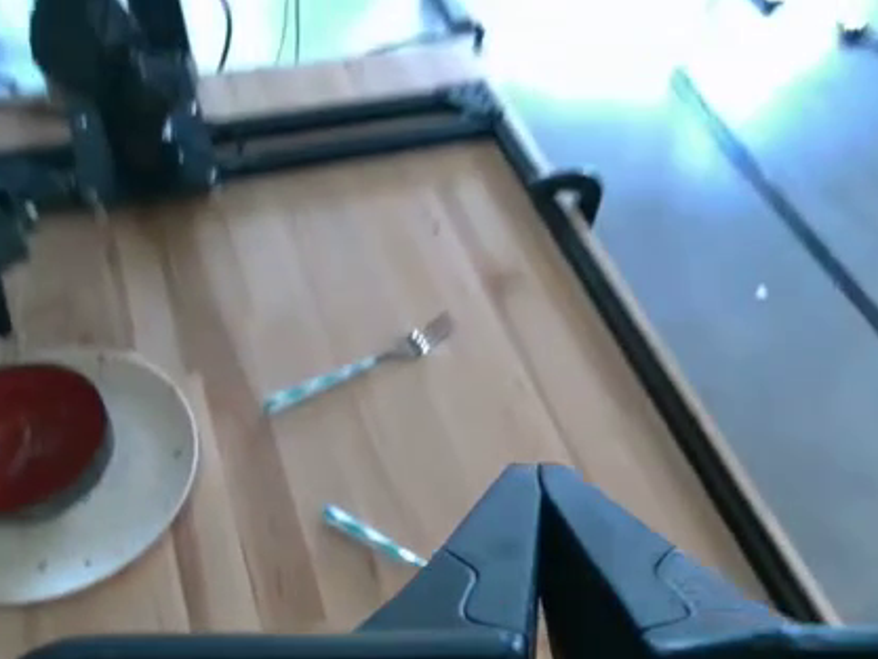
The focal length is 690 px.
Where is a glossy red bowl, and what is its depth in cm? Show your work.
Position in the image: (9, 457)
Edge pixels: (11, 367), (11, 516)
Apparent span = 516 - 367 = 149 px
Physical span: about 10.5 cm
Depth = focal length * physical span / apparent span = 690 * 10.5 / 149 = 48.6 cm
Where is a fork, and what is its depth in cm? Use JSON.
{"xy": [426, 337], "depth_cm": 62.6}
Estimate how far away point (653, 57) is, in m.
2.52
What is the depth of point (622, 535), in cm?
7.8
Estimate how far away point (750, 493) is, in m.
0.57
